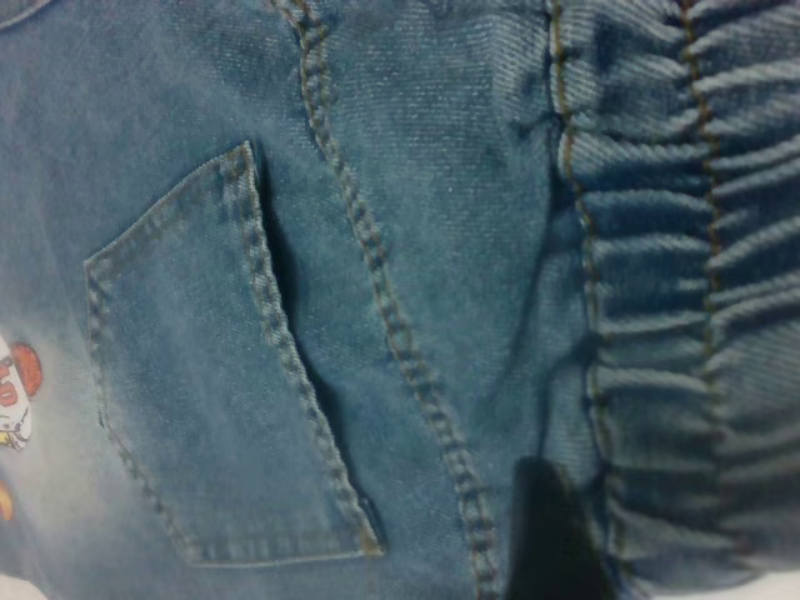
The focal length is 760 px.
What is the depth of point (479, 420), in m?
0.163
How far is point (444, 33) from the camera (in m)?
0.138
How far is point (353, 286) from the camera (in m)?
0.179
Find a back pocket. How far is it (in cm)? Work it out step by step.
Position in the image: (213, 418)
Edge pixels: (150, 209), (266, 563)
Size in the image = √((266 - 150)² + (563 - 209)²) = 373 px
Actual size ≈ 11.7 cm
Distance from the camera = focal length × actual size / size in the image = 760 × 11.7 / 373 = 23.8 cm
